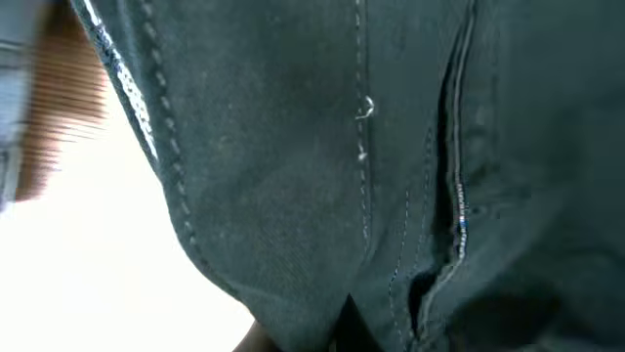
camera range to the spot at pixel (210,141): 8 cm
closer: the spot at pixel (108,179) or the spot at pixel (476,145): the spot at pixel (108,179)
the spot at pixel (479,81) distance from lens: 18 cm
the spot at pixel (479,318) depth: 22 cm
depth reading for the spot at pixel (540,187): 21 cm
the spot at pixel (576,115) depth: 19 cm
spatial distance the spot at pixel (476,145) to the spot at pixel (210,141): 16 cm
